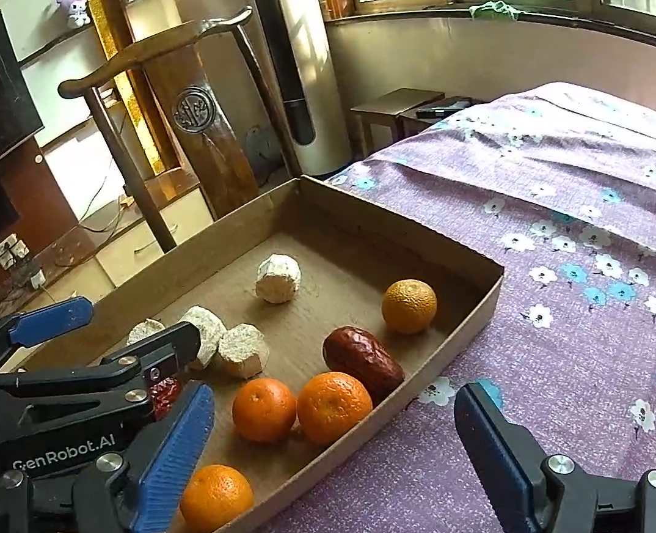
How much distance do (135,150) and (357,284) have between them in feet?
6.245

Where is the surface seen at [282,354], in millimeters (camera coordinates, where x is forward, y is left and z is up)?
(227, 28, -54)

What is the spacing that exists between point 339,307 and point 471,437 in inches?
6.41

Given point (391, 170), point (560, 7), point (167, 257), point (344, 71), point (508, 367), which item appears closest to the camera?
point (508, 367)

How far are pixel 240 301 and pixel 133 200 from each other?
5.562ft

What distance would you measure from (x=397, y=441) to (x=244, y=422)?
80 millimetres

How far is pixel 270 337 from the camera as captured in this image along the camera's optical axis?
0.239m

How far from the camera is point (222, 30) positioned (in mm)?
691

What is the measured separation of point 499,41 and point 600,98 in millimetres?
864

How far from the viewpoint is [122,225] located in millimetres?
1505

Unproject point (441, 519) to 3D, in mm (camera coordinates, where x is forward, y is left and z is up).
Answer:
(140, -53, -117)

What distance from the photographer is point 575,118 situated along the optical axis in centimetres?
44.1

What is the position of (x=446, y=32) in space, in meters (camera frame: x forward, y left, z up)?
(1.296, -0.490, 0.987)

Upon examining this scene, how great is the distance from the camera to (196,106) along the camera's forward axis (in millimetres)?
711

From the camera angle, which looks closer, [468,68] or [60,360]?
[60,360]

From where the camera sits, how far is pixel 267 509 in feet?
0.443

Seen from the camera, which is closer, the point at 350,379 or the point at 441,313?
the point at 350,379

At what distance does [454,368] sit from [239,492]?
137mm

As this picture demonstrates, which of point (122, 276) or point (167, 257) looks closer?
point (167, 257)

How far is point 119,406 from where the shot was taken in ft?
0.305

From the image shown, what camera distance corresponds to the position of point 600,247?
244 millimetres

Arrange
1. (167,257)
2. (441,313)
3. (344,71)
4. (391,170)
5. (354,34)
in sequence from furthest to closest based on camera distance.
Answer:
(344,71), (354,34), (391,170), (167,257), (441,313)

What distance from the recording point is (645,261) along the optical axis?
21.6 cm
